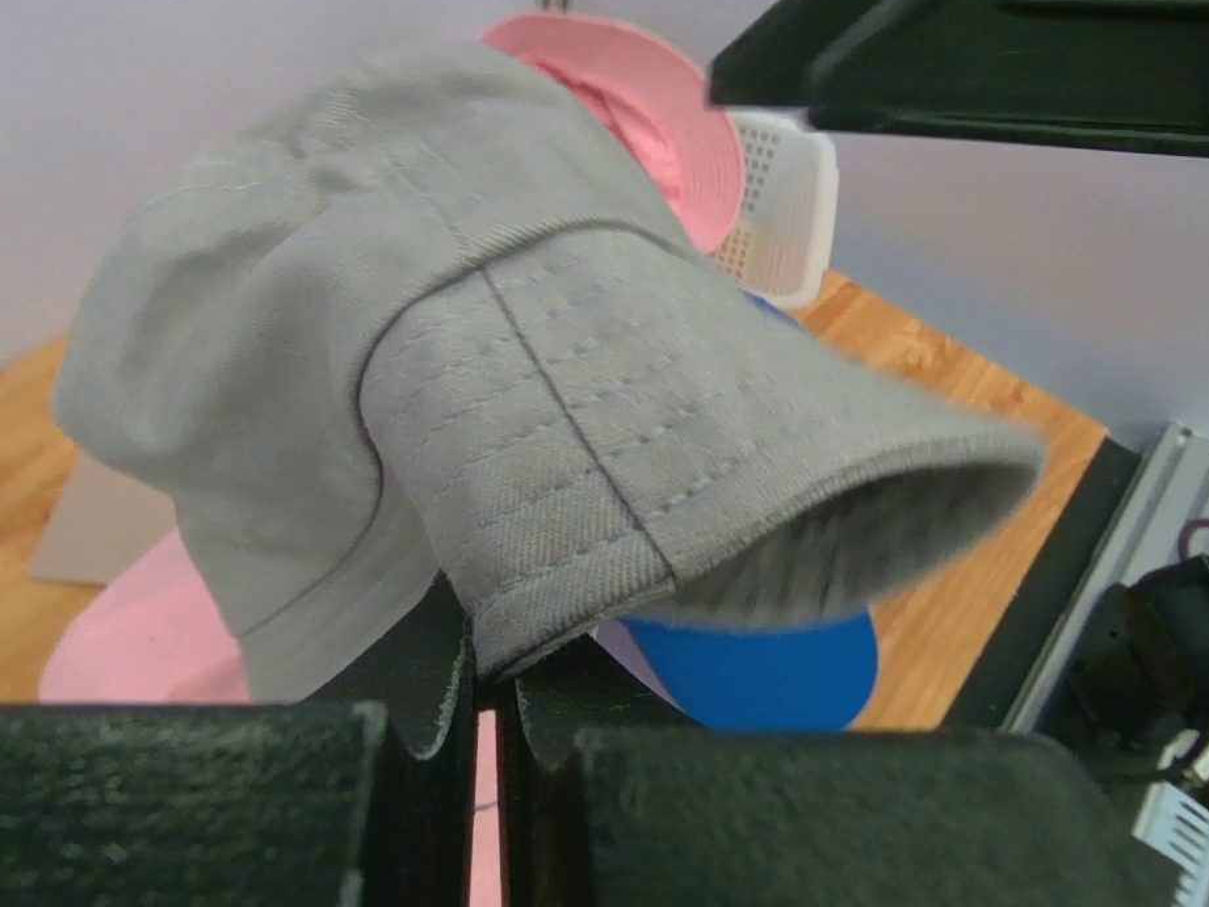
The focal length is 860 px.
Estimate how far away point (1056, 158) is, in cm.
68.6
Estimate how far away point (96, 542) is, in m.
0.598
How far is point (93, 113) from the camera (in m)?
0.622
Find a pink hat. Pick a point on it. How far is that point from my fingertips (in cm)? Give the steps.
Where the fingertips would meet: at (490, 551), depth ~ 14.9 cm
Pink hat: at (632, 78), depth ~ 78.1 cm
Forward = object depth - fingertip depth = 78.1 - 14.9 = 63.2 cm
Right of the fingertips ~ 12.7 cm
Down from the fingertips ~ -35.4 cm
Distance = sqrt(forward**2 + right**2 + down**2) = sqrt(63.2**2 + 12.7**2 + (-35.4)**2) = 73.5 cm
